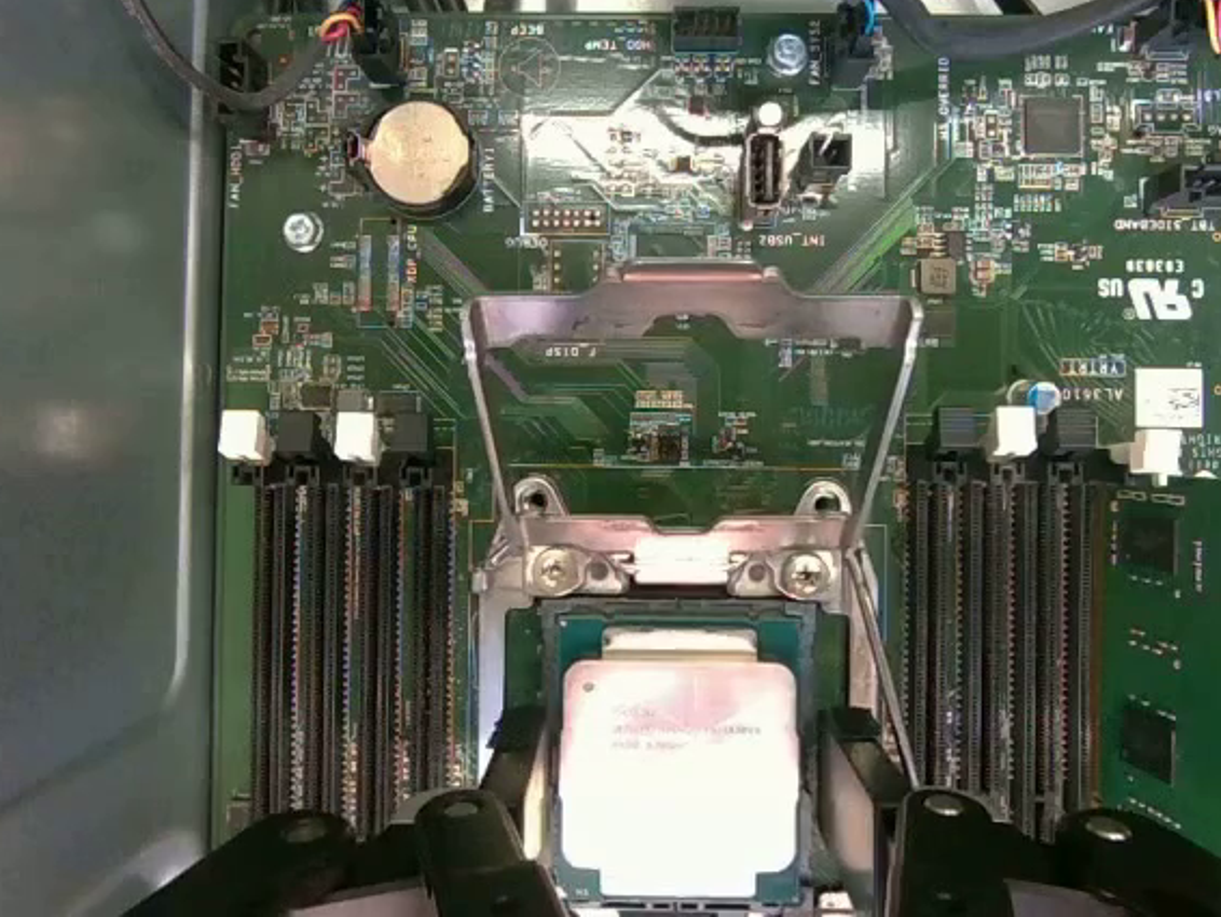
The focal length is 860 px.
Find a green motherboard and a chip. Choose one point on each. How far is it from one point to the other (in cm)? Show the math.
Green motherboard: pixel (1099, 210), depth ~ 16.5 cm
Chip: pixel (1051, 117), depth ~ 16.5 cm
Gap across the image ~ 2.0 cm
Depth gap = 16.5 - 16.5 = 0.0 cm
Straight-line distance = sqrt(gap across the image**2 + depth gap**2) = sqrt(2.0**2 + 0.0**2) = 2.0 cm
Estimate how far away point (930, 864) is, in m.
0.09
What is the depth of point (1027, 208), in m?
0.17
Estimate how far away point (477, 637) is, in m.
0.16
